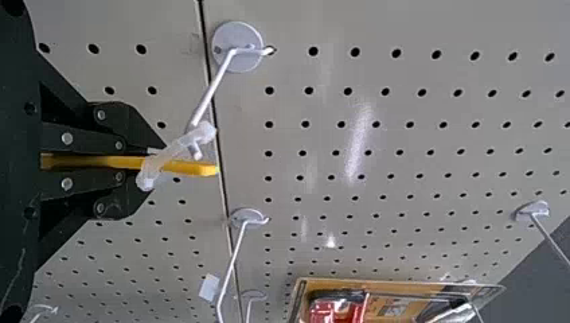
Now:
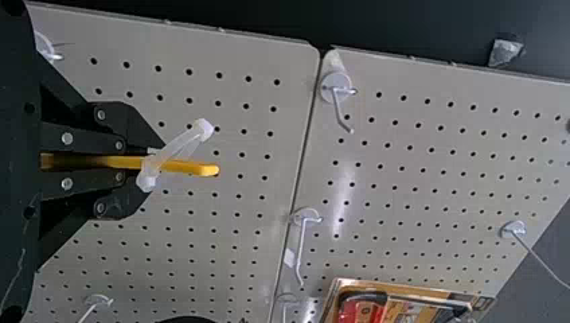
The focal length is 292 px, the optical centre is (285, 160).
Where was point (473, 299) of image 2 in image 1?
[475, 289]
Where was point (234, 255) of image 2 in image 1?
[175, 259]
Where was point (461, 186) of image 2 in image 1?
[459, 167]
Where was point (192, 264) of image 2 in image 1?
[129, 272]
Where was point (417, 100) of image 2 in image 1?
[379, 53]
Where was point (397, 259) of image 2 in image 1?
[377, 251]
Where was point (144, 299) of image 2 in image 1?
[92, 304]
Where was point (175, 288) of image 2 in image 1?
[121, 293]
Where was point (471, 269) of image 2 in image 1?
[474, 255]
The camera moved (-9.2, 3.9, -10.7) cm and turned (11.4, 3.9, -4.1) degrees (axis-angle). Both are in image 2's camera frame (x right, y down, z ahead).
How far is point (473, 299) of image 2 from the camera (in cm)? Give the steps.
In image 1: (475, 289)
Lens distortion: small
Corrected for the turn = (475, 289) rotated by (-11.4, -3.9, 4.1) degrees = (456, 373)
Parallax in y = 373 - 299 = 74 px
Pixels from centre = 373 - 160 = 213 px
Depth = (focal length * move down - pixels from centre * move ahead) / parallax = (292 * 3.9 - 213 * (-10.7)) / 74 = (1138.8 - (-2279.1)) / 74 = 3417.9 / 74 = 46.2 cm
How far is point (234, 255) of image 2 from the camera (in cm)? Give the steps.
In image 1: (175, 259)
Lens distortion: small
Corrected for the turn = (175, 259) rotated by (-11.4, -3.9, 4.1) degrees = (130, 324)
Parallax in x = 130 - 234 = -104 px
Pixels from centre = 130 - 285 = -155 px
Depth = (focal length * move right - pixels from centre * move ahead) / parallax = (292 * (-9.2) - (-155) * (-10.7)) / (-104) = (-2686.4 - 1658.5) / (-104) = -4344.9 / (-104) = 41.8 cm
